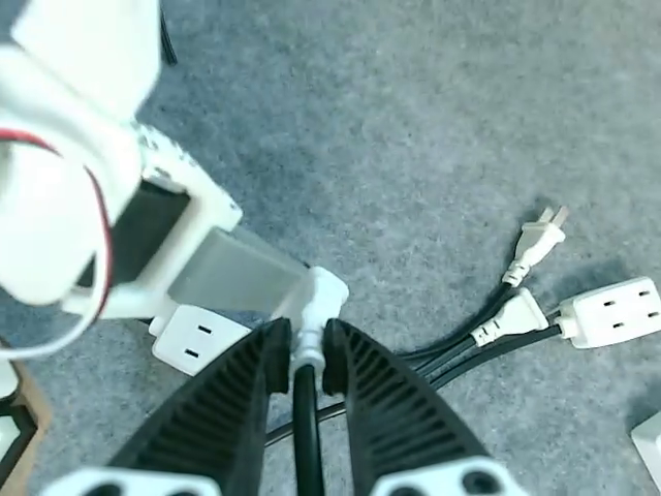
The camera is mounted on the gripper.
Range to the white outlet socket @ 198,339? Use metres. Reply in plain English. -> Roughly 0.221 meters.
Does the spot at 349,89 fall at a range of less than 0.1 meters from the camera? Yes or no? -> No.
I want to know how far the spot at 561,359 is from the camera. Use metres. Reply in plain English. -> About 0.264 meters from the camera.
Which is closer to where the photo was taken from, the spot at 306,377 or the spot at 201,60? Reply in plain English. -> Looks like the spot at 306,377.
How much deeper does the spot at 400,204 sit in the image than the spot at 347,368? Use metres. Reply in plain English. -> 0.166 meters behind.
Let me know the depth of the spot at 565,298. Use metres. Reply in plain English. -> Estimated at 0.274 meters.
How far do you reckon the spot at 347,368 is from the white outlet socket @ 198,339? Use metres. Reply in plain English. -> It's about 0.132 meters.
